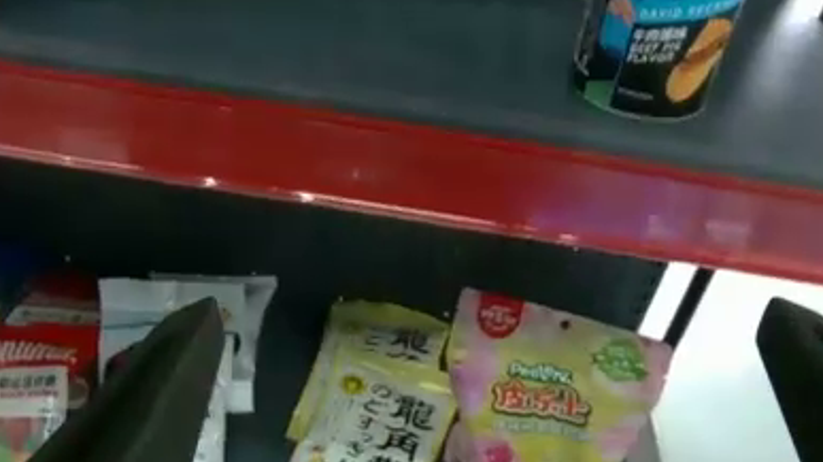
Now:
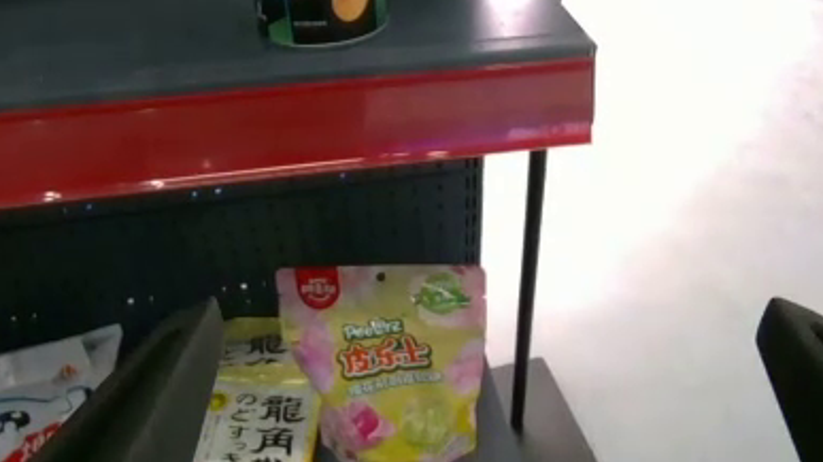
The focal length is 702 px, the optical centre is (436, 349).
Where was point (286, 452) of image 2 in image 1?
[408, 457]
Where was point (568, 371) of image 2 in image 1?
[673, 435]
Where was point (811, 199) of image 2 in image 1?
out of view
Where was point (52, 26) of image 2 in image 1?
[358, 17]
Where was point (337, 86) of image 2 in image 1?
[649, 170]
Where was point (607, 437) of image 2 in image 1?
out of view
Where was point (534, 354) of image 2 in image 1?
hidden
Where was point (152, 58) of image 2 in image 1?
[461, 86]
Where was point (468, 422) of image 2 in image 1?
out of view
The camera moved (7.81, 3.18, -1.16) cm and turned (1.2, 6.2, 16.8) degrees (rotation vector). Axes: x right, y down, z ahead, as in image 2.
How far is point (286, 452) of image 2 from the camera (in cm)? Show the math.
In image 1: (408, 457)
Lens distortion: small
Without the rotation = (408, 457) rotated by (-1.2, -6.2, -16.8) degrees = (367, 487)
Parallax in x = 367 - 286 = 81 px
Pixels from centre = 367 - 436 = -69 px
Depth = (focal length * move right - pixels from centre * move ahead) / parallax = (702 * 7.81 - (-69) * (-1.16)) / 81 = (5482.62 - 80.04) / 81 = 5402.58 / 81 = 66.7 cm
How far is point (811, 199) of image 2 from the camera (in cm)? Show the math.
In image 1: out of view, so can't triangulate
Depth ≈ 189.2 cm
